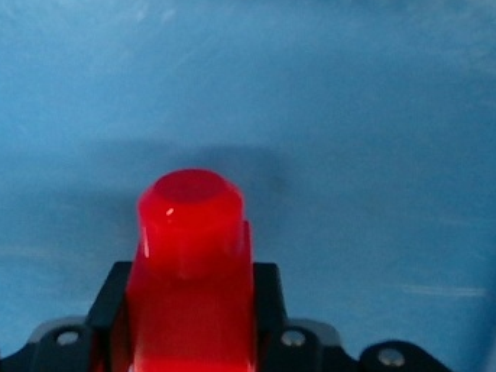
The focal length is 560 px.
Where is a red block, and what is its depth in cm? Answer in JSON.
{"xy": [190, 287], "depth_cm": 13.4}
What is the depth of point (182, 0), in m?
0.154
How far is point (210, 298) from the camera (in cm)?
13.3
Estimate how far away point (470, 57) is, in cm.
16.2
